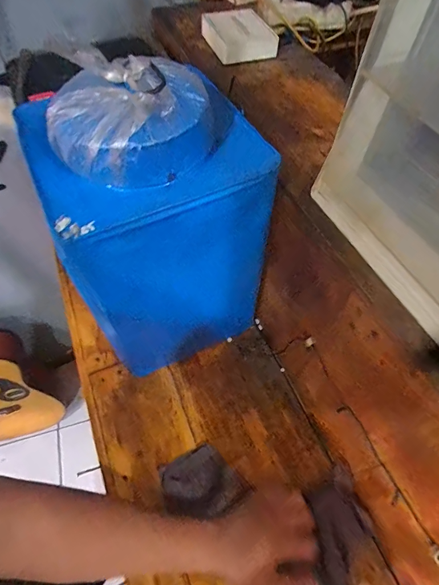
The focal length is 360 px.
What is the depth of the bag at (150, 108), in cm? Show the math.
Edges: (45, 116), (233, 116)
True size ≈ 18.2 cm
Size in pixels = 233 - 45 = 188 px
Distance = focal length × true size / size in pixels = 360 × 18.2 / 188 = 34.9 cm
